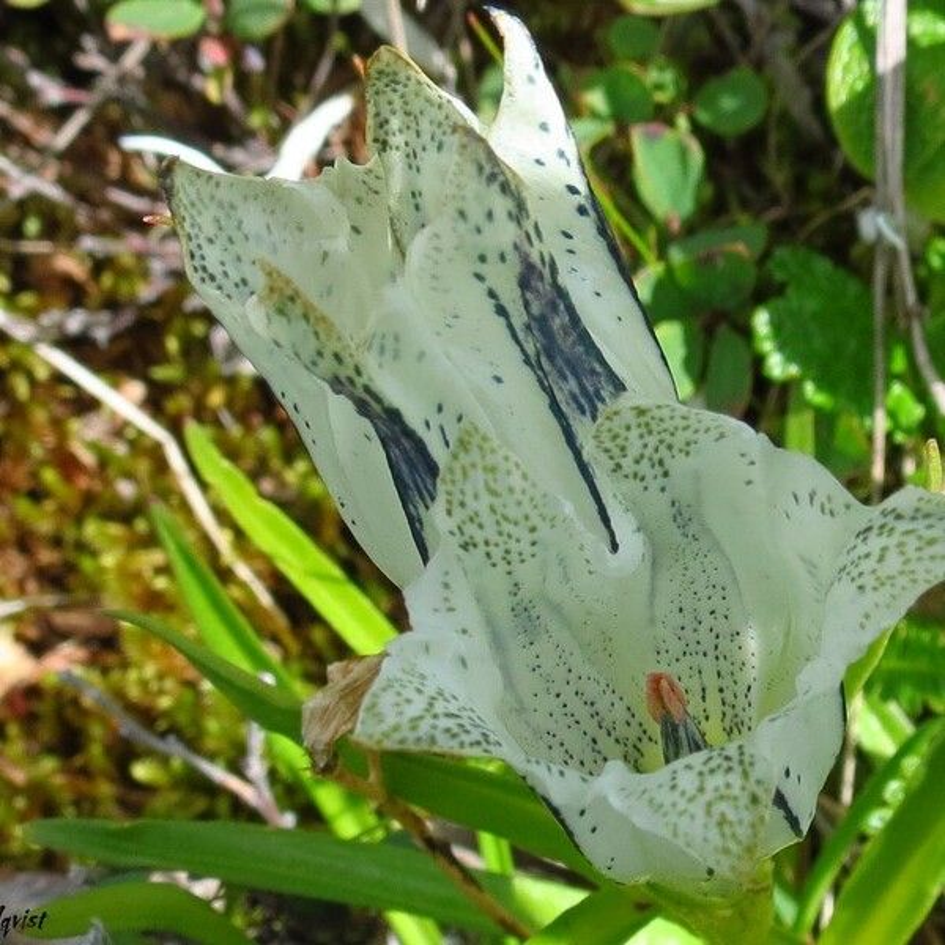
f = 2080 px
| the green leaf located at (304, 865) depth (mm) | 161 |
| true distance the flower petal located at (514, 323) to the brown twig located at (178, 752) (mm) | 67 |
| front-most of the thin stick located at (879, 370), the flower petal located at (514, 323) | flower petal |
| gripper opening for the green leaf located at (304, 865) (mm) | 5 |
